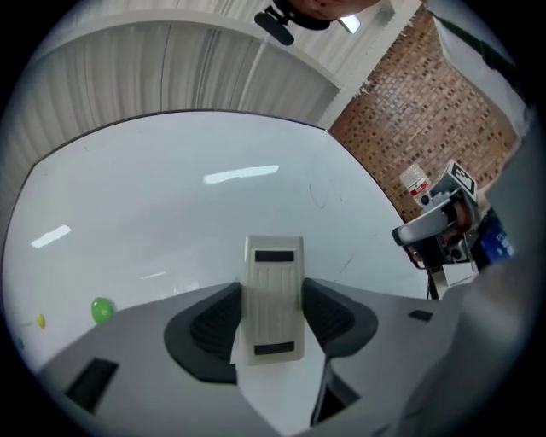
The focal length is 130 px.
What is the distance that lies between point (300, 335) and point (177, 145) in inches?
14.27

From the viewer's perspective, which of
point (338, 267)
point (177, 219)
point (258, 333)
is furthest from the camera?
point (338, 267)

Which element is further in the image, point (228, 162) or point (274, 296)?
point (228, 162)

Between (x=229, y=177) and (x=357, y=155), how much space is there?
2092 mm

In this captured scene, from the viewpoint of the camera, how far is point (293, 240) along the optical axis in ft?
0.378

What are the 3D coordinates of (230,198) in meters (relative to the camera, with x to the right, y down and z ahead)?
(-0.066, -0.028, 0.196)

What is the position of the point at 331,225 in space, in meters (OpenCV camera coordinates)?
(0.117, 0.019, 0.244)

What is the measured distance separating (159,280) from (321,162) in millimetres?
455

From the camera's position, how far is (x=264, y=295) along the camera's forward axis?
3.97 inches

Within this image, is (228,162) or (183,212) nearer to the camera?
(183,212)

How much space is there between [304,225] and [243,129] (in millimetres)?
315

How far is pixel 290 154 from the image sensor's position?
0.331 meters

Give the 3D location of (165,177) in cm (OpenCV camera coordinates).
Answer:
(-17.6, -6.3, 17.1)

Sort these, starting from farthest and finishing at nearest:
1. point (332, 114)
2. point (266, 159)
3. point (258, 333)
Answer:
point (332, 114) > point (266, 159) > point (258, 333)

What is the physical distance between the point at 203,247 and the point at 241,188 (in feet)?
0.375

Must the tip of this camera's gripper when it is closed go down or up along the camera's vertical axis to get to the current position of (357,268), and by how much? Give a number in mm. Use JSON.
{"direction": "down", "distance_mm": 47}

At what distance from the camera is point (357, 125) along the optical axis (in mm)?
1450

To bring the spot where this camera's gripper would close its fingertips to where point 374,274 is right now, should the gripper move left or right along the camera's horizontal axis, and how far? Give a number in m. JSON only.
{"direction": "right", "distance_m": 0.210}

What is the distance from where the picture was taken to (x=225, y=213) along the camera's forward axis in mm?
180

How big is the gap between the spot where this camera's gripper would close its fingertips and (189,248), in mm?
114

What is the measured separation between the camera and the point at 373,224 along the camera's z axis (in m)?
0.312

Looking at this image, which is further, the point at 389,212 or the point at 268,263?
the point at 389,212

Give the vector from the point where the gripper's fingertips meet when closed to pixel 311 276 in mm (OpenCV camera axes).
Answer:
(49, 35, 65)

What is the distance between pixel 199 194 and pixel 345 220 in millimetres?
293

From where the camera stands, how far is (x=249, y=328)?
0.301ft

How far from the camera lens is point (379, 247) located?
0.886ft

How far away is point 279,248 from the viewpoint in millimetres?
112
